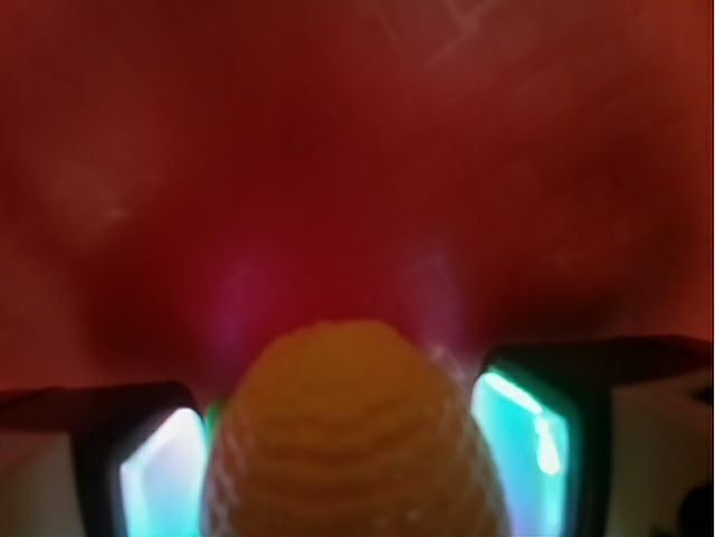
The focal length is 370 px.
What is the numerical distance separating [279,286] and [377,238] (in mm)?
21

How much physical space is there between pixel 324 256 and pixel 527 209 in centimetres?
3.9

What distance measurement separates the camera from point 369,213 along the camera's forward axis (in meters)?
0.07

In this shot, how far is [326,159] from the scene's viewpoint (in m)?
0.06

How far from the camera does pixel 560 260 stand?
7.2 centimetres

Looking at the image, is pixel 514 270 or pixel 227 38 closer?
pixel 227 38

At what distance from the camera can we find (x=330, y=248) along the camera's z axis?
0.07m

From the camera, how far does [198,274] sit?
2.74 inches

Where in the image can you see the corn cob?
(355, 386)

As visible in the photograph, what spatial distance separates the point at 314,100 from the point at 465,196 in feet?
0.10

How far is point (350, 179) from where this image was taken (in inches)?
2.45

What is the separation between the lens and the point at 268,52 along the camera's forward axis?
0.05 meters

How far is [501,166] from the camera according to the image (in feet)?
0.20

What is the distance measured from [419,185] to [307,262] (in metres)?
0.02

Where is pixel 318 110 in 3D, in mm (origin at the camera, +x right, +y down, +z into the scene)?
(-3, -25, 56)

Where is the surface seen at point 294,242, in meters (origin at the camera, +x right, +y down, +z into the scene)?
(-0.008, -0.006, 0.067)
